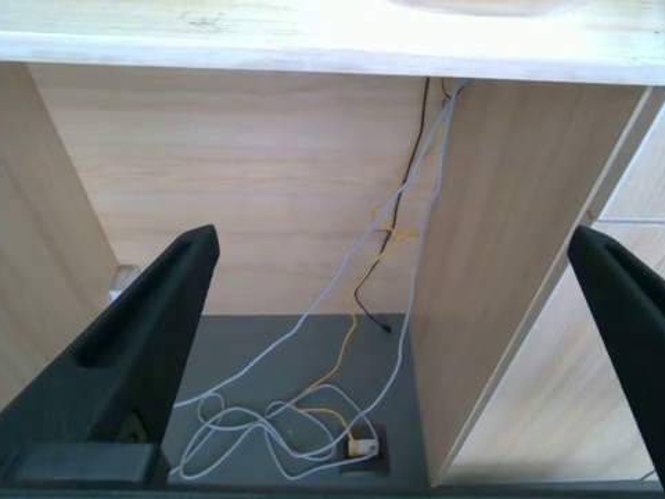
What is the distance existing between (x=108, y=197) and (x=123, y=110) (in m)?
0.23

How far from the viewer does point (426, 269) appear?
1.07 metres

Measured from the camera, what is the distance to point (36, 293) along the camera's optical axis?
2.871 ft

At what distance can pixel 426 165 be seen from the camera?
0.95m

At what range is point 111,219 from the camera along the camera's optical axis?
110.8 cm

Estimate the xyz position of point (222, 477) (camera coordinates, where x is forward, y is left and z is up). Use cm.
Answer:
(108.3, 24.7, -52.2)

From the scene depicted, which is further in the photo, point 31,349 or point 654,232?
point 31,349

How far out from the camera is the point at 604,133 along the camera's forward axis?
376 millimetres

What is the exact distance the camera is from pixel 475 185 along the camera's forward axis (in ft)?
2.36

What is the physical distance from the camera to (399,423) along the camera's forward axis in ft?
3.72

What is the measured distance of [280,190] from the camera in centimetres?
103.4

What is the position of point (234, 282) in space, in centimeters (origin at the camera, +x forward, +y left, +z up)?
(125.4, 25.1, -8.7)

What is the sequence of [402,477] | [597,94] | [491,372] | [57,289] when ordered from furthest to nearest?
1. [402,477]
2. [57,289]
3. [491,372]
4. [597,94]

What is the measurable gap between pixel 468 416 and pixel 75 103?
2.939 feet

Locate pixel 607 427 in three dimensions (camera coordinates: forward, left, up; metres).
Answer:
(0.725, -0.448, -0.289)

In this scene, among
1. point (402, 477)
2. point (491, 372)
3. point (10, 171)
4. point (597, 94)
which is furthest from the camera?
point (402, 477)

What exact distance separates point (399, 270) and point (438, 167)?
1.117ft

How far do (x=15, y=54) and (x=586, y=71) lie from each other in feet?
1.17

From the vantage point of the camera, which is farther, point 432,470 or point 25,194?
point 432,470

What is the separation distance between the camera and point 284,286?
126.3cm

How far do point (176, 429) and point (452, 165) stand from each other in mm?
887

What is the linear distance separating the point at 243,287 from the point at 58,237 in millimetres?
452

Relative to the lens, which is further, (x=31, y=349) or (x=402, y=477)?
(x=402, y=477)
